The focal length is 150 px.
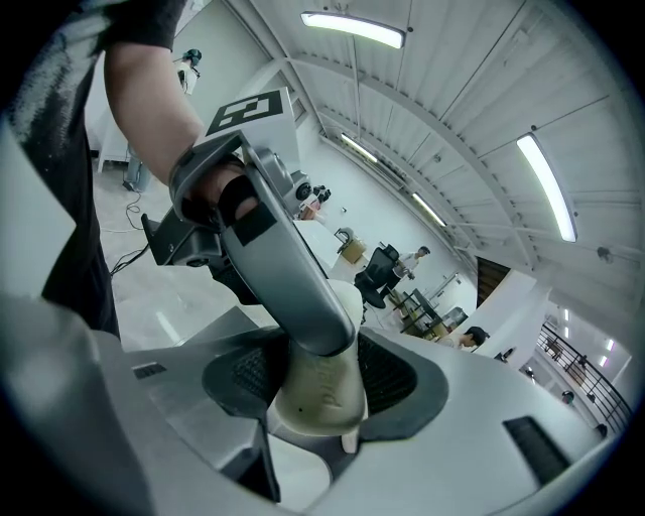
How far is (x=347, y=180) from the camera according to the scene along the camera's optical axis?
15.611 ft

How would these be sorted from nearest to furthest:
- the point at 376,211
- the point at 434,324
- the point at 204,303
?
the point at 204,303 < the point at 434,324 < the point at 376,211

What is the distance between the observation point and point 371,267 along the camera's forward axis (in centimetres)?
238.0

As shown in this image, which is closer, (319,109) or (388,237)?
(319,109)

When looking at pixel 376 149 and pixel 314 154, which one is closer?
pixel 376 149

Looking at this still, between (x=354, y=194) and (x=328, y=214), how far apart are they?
3.590 ft

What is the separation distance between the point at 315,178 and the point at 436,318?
5291 millimetres

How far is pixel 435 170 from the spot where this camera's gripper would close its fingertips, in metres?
3.629

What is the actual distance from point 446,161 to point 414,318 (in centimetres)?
332.3

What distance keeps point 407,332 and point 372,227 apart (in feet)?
10.529

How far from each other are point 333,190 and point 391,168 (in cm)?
196.7

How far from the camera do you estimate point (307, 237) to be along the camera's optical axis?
183.2cm

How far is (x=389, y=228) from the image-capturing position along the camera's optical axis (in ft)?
15.341

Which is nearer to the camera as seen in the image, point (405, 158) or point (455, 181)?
point (455, 181)

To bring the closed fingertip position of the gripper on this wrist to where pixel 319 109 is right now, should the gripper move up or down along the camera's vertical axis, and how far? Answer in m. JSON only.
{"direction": "up", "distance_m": 3.911}

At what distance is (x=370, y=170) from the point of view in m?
4.347

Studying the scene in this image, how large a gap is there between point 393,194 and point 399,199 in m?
0.251

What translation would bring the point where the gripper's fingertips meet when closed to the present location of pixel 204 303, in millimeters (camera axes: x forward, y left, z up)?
(845, 906, -344)

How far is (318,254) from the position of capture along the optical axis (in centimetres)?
162.7

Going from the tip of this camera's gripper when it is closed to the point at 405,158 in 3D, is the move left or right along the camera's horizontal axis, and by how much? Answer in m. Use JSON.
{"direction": "right", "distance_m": 1.873}

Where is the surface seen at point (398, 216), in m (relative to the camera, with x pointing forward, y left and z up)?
(4.560, -2.381, 1.141)

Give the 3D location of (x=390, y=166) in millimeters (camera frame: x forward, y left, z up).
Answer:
(3840, -1888, 2427)

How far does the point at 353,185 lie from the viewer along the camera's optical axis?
186.83 inches

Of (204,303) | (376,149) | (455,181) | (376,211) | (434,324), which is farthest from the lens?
(376,211)

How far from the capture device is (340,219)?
5000 mm

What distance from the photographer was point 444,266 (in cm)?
433.9

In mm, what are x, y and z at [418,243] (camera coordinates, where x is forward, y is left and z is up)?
(4483, -3052, 268)
